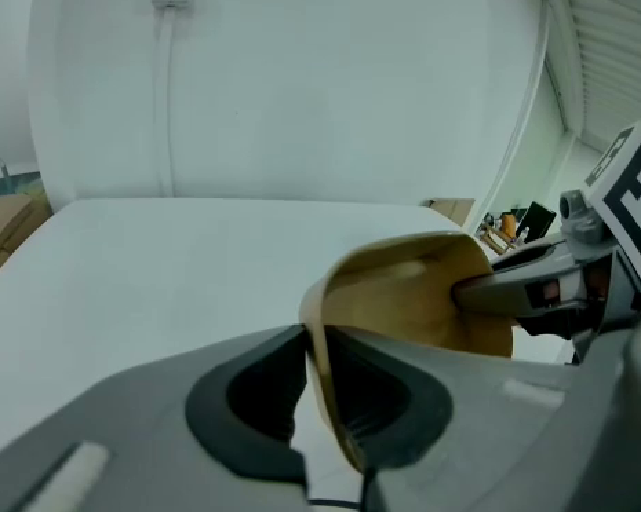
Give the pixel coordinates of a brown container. <418, 295>
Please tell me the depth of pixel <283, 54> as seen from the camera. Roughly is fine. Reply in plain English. In this image, the depth of pixel <283, 54> is roughly 0.35 m.
